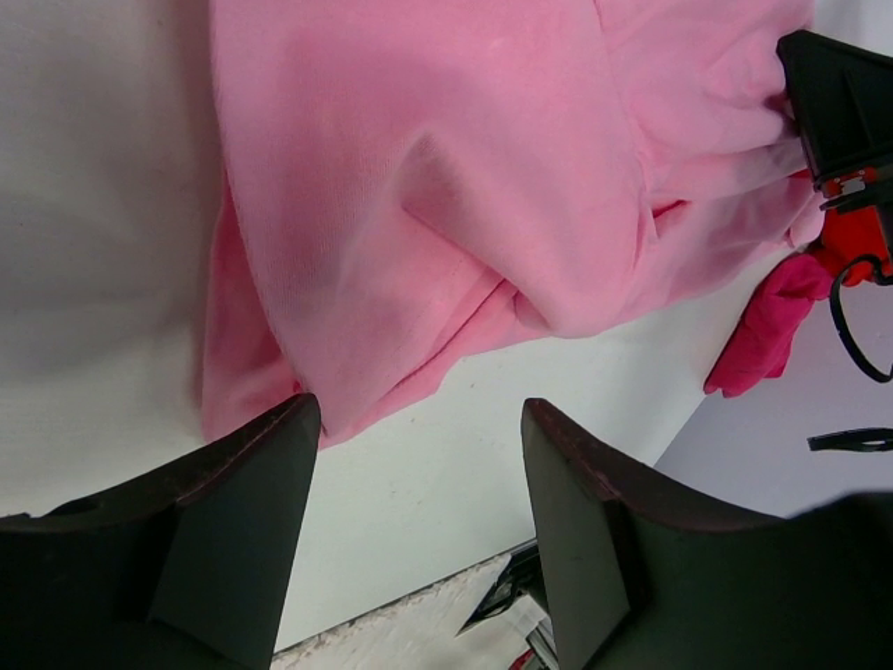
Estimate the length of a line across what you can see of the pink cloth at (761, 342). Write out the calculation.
True span ≈ 18.6 cm
Edges: (730, 397), (812, 257)
Apparent span = √((812 − 730)² + (397 − 257)²) = 162 px
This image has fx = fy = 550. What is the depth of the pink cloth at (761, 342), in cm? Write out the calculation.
Depth = focal length × true span / apparent span = 550 × 18.6 / 162 = 63.1 cm
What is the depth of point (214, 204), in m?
0.141
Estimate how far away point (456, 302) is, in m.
0.200
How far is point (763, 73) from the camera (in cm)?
26.4
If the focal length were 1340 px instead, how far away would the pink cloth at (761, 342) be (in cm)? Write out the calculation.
Depth = focal length × true span / apparent span = 1340 × 18.6 / 162 = 153.9 cm
